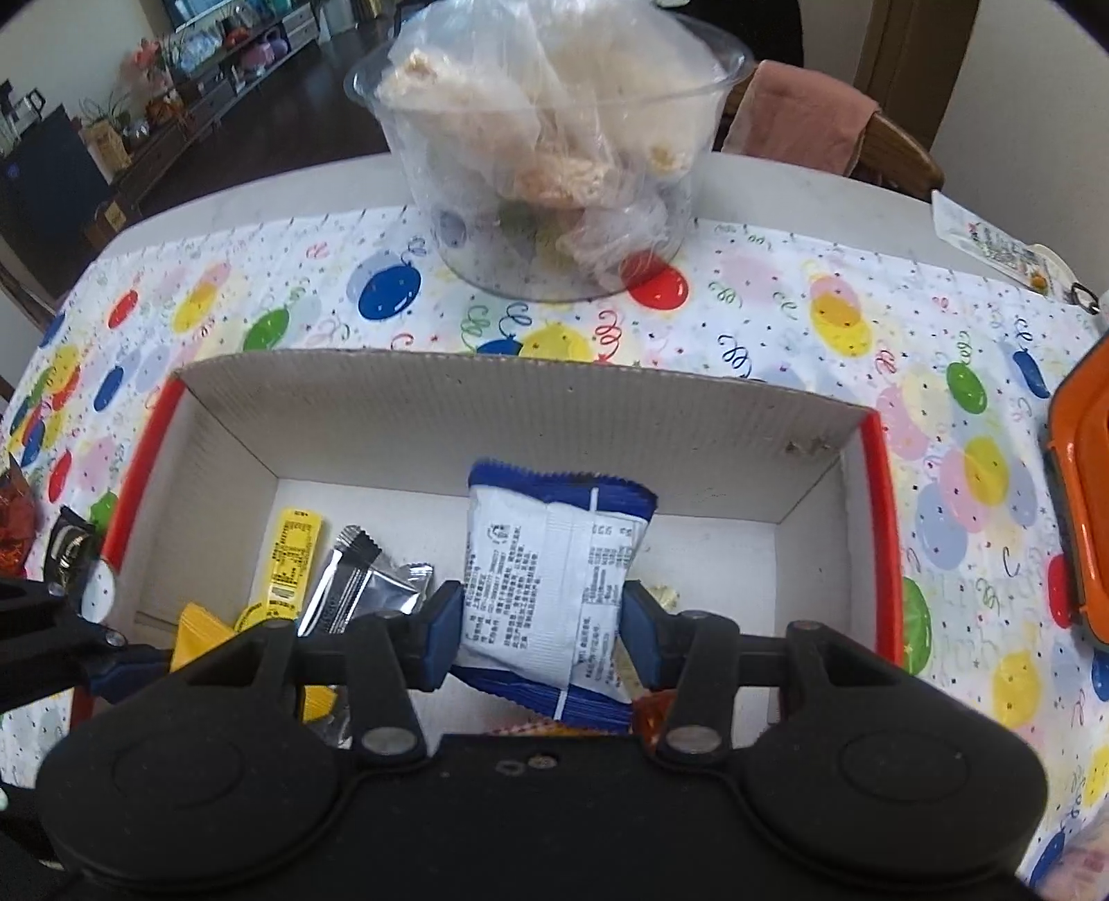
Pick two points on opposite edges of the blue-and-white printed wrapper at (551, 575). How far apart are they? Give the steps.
Actual size ~ 6.0 cm
Edges: (538, 683), (564, 475)
Apparent size = sqrt((564 - 538)**2 + (683 - 475)**2) = 210 px
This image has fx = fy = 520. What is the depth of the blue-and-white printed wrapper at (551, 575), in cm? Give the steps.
Depth = focal length * actual size / apparent size = 520 * 6.0 / 210 = 14.9 cm
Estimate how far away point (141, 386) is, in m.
0.322
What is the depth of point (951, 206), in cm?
34.8
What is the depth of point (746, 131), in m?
0.510
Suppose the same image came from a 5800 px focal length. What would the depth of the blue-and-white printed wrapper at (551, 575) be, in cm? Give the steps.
Depth = focal length * actual size / apparent size = 5800 * 6.0 / 210 = 165.7 cm
